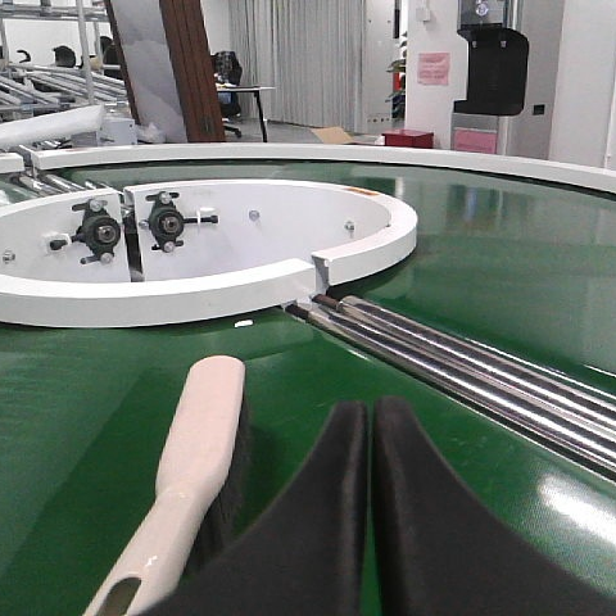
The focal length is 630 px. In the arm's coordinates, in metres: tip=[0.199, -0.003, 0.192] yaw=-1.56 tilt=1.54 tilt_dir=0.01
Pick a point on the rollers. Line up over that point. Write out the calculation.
Rollers: at (530, 398)
Spot straight below the gripper: below the picture
Gap right in the picture ≈ 0.138 m
Gap up in the picture ≈ 0.328 m
Picture right, in the arm's axes = (cos(yaw), sin(yaw)) = (cos(-1.56), sin(-1.56)) = (0.011, -1.000)
Picture up, in the arm's axes = (-sin(yaw), cos(yaw)) = (1.000, 0.011)
Move = gap right * picture right + gap up * picture up = 0.138 * (0.011, -1.000) + 0.328 * (1.000, 0.011) = (0.330, -0.134) m
Goal = tip + move = (0.199, -0.003) + (0.330, -0.134) = (0.529, -0.137) m
Distance to move = sqrt(0.330^2 + (-0.134)^2) = 0.356 m
Lined up to begin with (within 0.02 m)? 0.356 >= 0.02, so no
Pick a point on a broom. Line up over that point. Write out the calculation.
Broom: at (193, 474)
Spot straight below the gripper: below the picture
Gap right in the picture ≈ -0.081 m
Gap up in the picture ≈ 0.157 m
Picture right, in the arm's axes = (cos(yaw), sin(yaw)) = (cos(-1.56), sin(-1.56)) = (0.011, -1.000)
Picture up, in the arm's axes = (-sin(yaw), cos(yaw)) = (1.000, 0.011)
Move = gap right * picture right + gap up * picture up = -0.081 * (0.011, -1.000) + 0.157 * (1.000, 0.011) = (0.156, 0.083) m
Goal = tip + move = (0.199, -0.003) + (0.156, 0.083) = (0.355, 0.080) m
Distance to move = sqrt(0.156^2 + 0.083^2) = 0.177 m
Lined up to begin with (within 0.02 m)? 0.177 >= 0.02, so no
